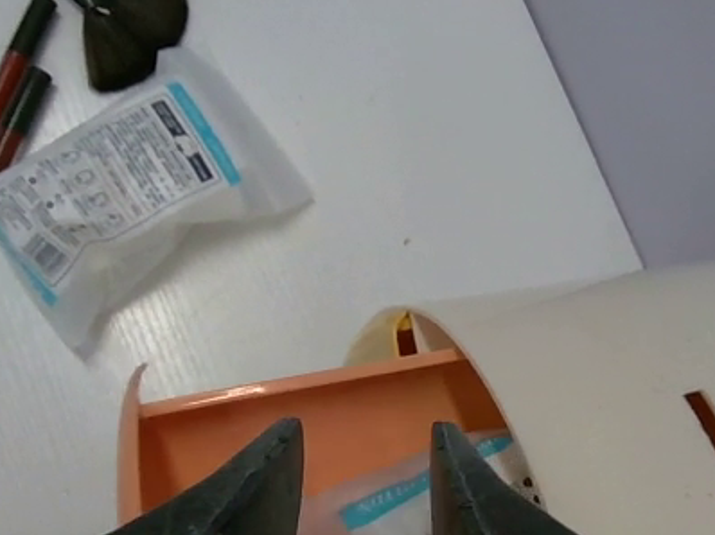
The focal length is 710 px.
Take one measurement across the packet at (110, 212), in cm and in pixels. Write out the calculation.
Real span ~ 15.8 cm
Edge pixels: (19, 276), (253, 115)
Apparent span = sqrt((253 - 19)**2 + (276 - 115)**2) = 284 px
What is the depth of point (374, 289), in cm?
42.0
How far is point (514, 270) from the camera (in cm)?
44.3
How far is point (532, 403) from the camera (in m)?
0.188
